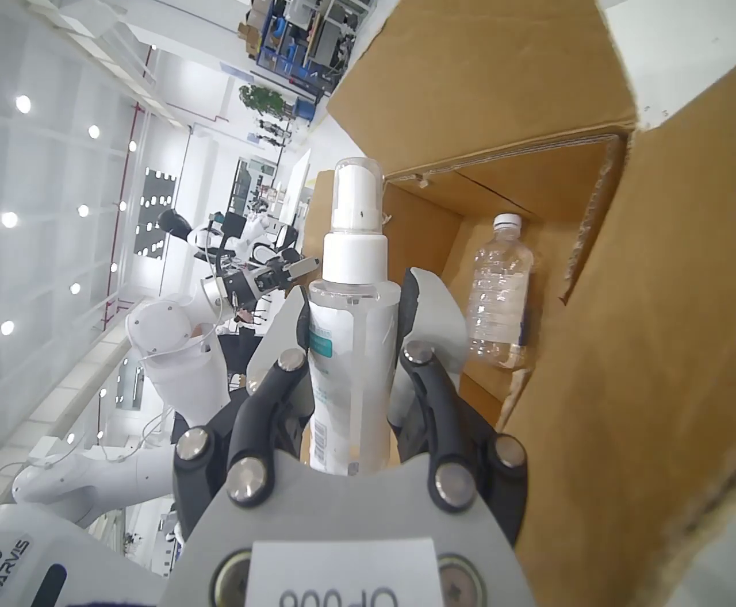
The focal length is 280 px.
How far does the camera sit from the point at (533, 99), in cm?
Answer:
14.6cm
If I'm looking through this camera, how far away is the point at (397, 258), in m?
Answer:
0.417m
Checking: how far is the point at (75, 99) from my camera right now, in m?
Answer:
4.690m
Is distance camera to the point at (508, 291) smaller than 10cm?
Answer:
nope
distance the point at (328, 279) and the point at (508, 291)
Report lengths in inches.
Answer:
10.9in
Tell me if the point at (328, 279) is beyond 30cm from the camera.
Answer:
nope
